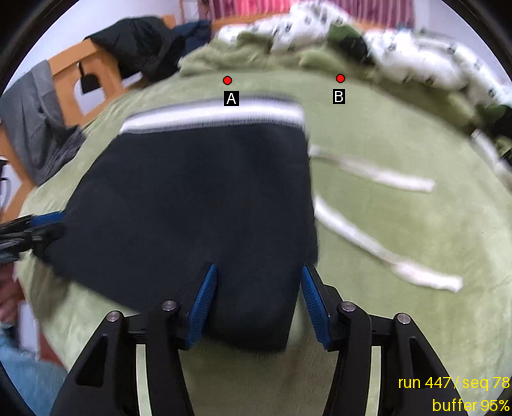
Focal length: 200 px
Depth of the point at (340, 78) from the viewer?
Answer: approximately 46.9 cm
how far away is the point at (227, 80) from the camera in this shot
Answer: approximately 49.0 cm
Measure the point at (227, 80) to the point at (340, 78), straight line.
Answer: approximately 35.6 cm
